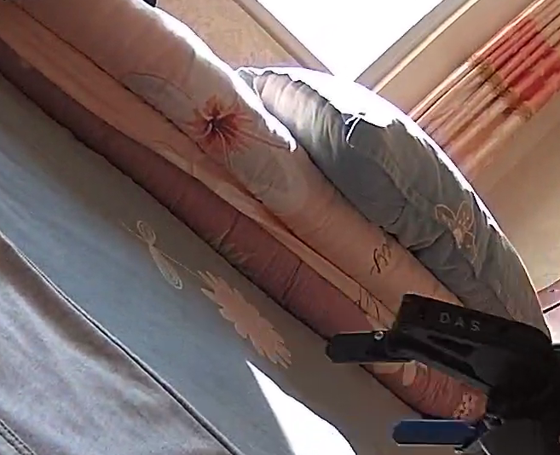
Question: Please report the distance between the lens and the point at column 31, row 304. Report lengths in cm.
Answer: Roughly 40.2 centimeters.

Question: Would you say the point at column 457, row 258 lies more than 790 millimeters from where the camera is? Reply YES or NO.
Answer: YES.

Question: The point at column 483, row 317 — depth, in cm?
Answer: It's about 30.7 centimeters away.

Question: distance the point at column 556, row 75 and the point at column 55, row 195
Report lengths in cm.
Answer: It's about 242.4 centimeters.

